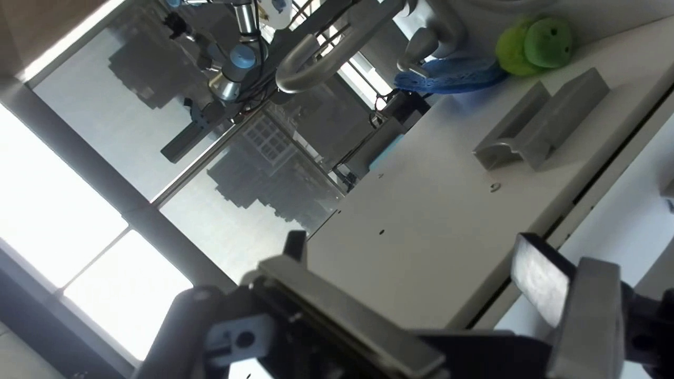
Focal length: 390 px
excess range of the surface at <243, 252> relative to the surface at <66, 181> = 0.51 m
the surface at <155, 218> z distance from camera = 3.18 m
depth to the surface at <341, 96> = 3.33 m
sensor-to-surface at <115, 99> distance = 3.04 m
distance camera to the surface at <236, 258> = 3.44 m
